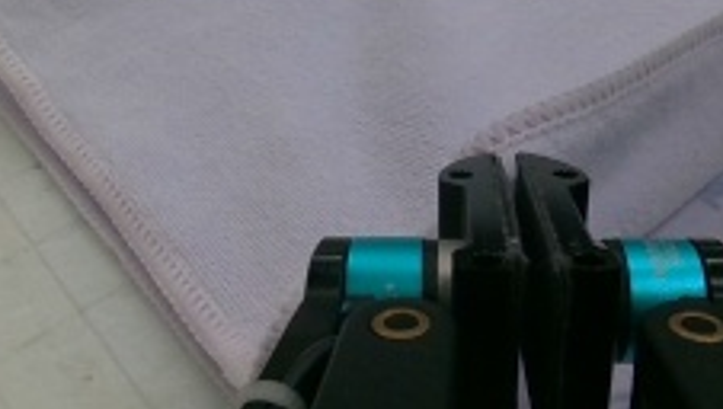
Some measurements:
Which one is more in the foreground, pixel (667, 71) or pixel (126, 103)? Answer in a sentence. Between pixel (667, 71) and pixel (126, 103), the one closer to the camera is pixel (667, 71).
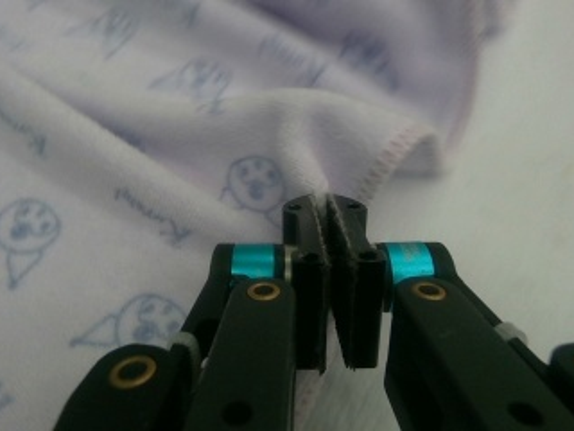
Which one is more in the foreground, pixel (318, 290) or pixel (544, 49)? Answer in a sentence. Between pixel (318, 290) and pixel (544, 49), the one closer to the camera is pixel (318, 290).
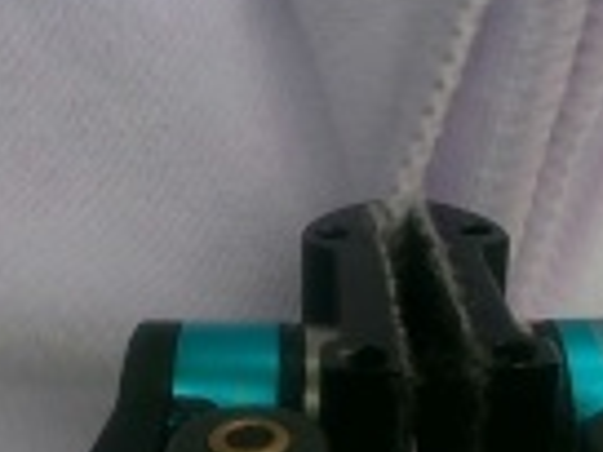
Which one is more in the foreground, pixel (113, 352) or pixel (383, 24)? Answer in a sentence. Between pixel (113, 352) and pixel (383, 24), the one closer to the camera is pixel (113, 352).
